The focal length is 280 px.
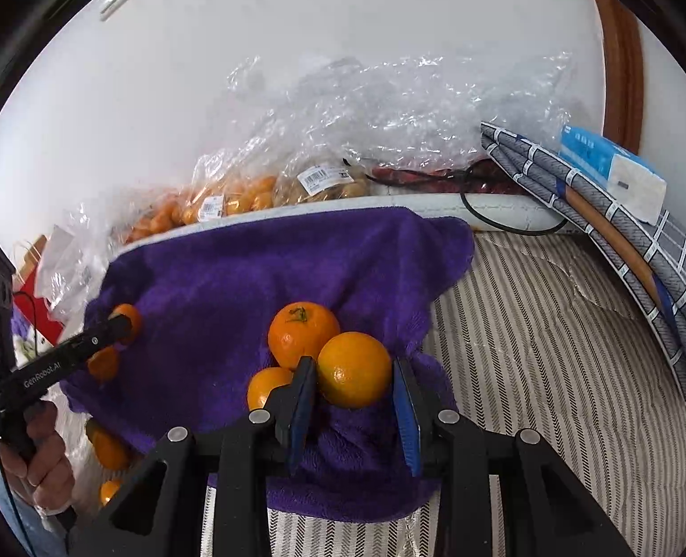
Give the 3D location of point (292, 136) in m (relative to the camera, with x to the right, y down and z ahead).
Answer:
(-0.067, -0.185, 0.322)

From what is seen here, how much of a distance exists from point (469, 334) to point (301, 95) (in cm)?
34.4

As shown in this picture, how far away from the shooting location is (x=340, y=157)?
26.8 cm

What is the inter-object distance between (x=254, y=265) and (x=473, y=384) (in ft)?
0.67

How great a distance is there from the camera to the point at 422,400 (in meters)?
0.08

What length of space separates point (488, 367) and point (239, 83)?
0.44 metres

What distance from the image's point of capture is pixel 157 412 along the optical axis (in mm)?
155

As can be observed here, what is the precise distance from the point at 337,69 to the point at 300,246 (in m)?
0.26

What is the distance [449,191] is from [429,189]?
2.1 centimetres

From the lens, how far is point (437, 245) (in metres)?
0.20

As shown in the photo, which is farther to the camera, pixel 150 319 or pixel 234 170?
pixel 234 170

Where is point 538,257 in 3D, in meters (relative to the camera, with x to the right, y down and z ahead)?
(0.171, -0.021, 0.198)

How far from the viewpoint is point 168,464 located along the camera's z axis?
0.05 metres

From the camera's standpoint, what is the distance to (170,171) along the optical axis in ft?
1.30

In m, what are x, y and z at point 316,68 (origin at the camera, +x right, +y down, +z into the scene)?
(-0.038, -0.284, 0.290)

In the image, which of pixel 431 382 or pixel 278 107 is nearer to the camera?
pixel 431 382

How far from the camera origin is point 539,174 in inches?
6.97

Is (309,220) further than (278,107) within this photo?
No

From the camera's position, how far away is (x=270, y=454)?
6.2cm

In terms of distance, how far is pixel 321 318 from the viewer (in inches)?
5.80

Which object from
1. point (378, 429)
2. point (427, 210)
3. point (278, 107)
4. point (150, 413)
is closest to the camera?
point (378, 429)

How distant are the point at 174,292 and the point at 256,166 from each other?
0.644 ft

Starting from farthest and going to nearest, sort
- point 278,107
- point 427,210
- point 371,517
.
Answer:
point 278,107
point 427,210
point 371,517
